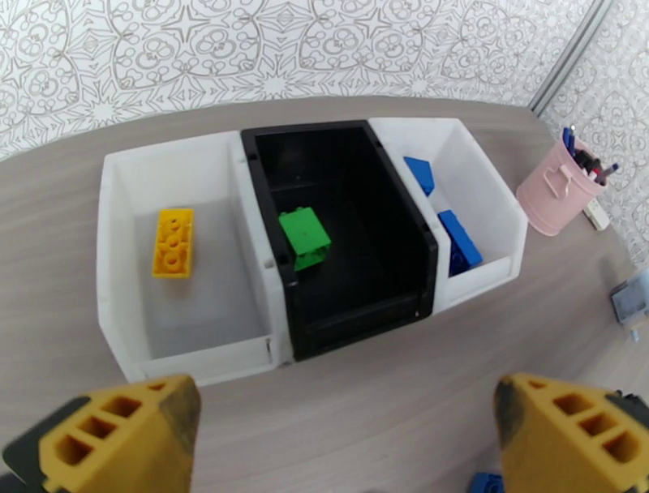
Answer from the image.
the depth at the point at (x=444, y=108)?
50.7 centimetres, roughly.

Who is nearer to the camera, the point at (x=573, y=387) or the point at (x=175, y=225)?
The nearer one is the point at (x=573, y=387).

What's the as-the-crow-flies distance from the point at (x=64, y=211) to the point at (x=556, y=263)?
Somewhere around 60.1 centimetres.

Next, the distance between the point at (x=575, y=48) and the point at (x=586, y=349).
Just about 59.9 centimetres.

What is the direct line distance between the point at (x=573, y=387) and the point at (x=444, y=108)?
I'd say 51.5 centimetres.

